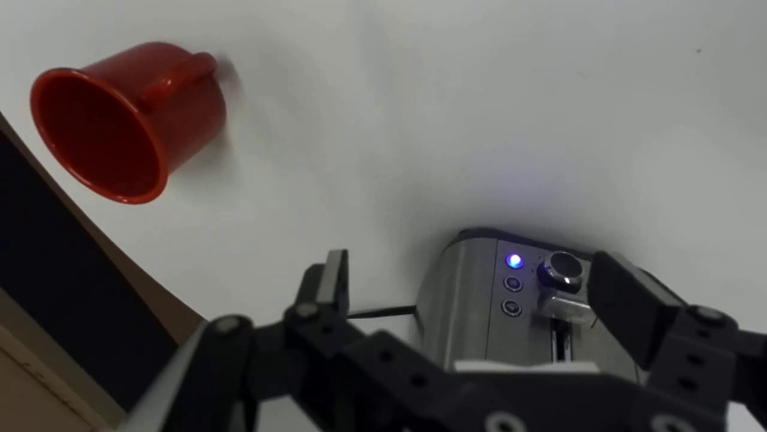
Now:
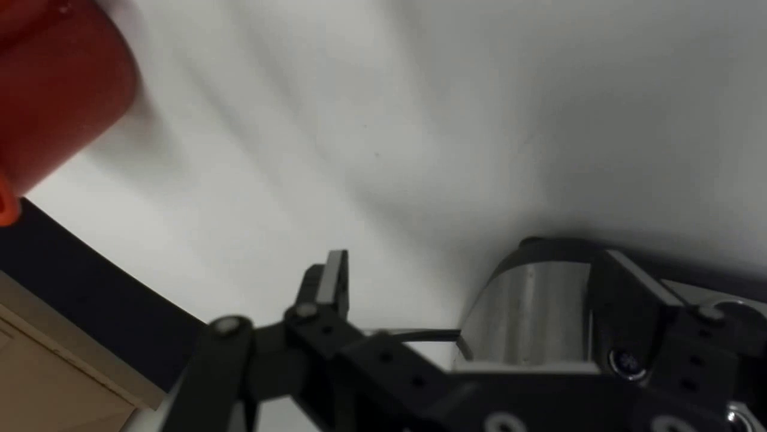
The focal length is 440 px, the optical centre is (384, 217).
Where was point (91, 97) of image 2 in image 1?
[201, 130]
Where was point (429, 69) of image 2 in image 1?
[410, 128]
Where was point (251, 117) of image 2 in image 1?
[297, 149]
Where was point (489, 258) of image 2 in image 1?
[437, 244]
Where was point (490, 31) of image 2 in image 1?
[442, 112]
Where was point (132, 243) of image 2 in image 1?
[164, 243]
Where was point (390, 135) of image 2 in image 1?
[384, 163]
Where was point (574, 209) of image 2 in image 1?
[485, 210]
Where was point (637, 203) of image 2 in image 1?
[517, 206]
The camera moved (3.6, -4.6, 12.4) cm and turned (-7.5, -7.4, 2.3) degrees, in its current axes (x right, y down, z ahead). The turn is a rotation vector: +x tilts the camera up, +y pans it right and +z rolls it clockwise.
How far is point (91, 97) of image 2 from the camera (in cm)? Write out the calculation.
Same point in image 1: (201, 130)
Lens distortion: small
Corrected for the turn = (201, 130) rotated by (7.5, 7.4, -2.3) degrees = (255, 80)
Parallax in x = 255 - 91 = 164 px
Pixels from centre = 255 - 384 = -129 px
Depth = (focal length * move right - pixels from centre * move ahead) / parallax = (440 * 3.6 - (-129) * 12.4) / 164 = (1584 - (-1599.6)) / 164 = 3183.6 / 164 = 19.4 cm
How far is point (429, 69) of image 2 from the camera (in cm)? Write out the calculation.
Same point in image 1: (410, 128)
Lens distortion: small
Corrected for the turn = (410, 128) rotated by (7.5, 7.4, -2.3) degrees = (465, 62)
Parallax in x = 465 - 429 = 36 px
Pixels from centre = 465 - 384 = 81 px
Depth = (focal length * move right - pixels from centre * move ahead) / parallax = (440 * 3.6 - 81 * 12.4) / 36 = (1584 - 1004.4) / 36 = 579.6 / 36 = 16.1 cm
